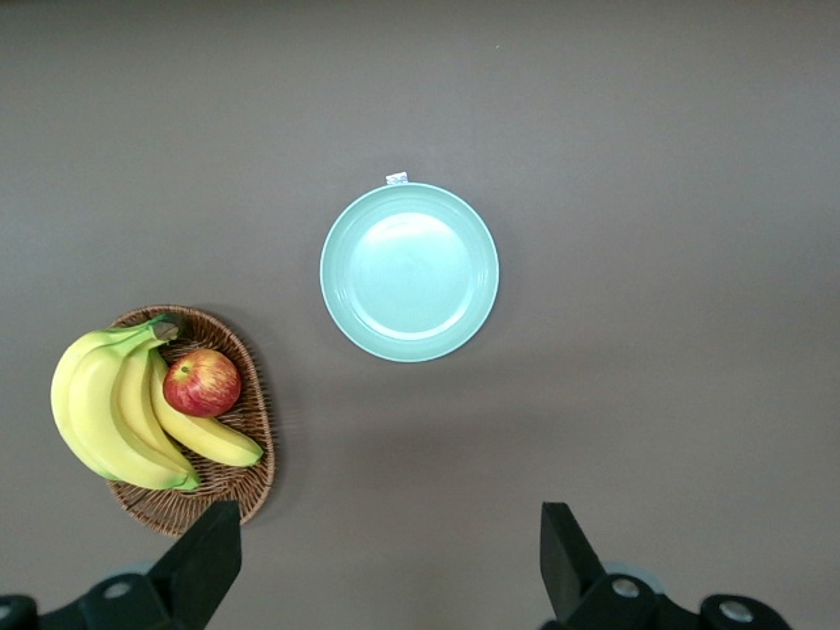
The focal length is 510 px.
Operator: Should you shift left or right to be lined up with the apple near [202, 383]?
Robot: left
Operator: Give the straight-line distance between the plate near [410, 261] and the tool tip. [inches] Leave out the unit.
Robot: 17.0
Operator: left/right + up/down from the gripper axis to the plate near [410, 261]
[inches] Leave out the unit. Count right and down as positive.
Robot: [-0.2, -3.6]
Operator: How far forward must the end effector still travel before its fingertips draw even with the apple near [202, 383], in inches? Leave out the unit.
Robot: 14.5
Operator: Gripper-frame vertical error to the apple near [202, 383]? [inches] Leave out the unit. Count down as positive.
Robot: 1.5
